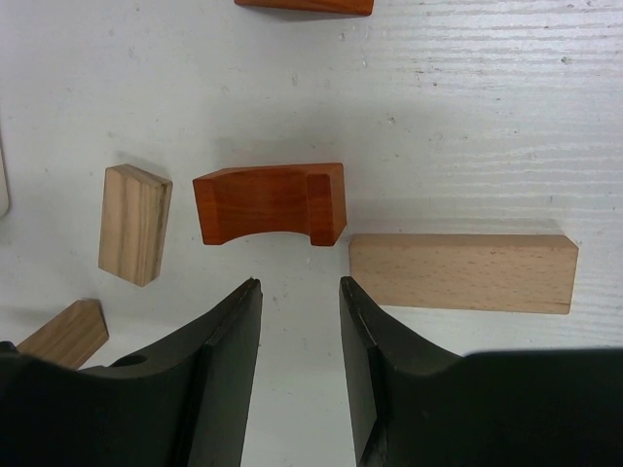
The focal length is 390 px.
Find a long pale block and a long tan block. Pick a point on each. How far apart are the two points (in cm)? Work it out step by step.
Long pale block: pixel (496, 272), depth ≈ 15.7 cm
Long tan block: pixel (72, 336), depth ≈ 21.8 cm
Difference across the image ≈ 21.7 cm
Depth difference = 21.8 − 15.7 = 6.1 cm
Straight-line distance = √(difference across the image² + depth difference²) = √(21.7² + 6.1²) = 22.5 cm
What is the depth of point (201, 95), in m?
0.178
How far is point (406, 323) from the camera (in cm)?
19.0
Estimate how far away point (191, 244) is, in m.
0.207
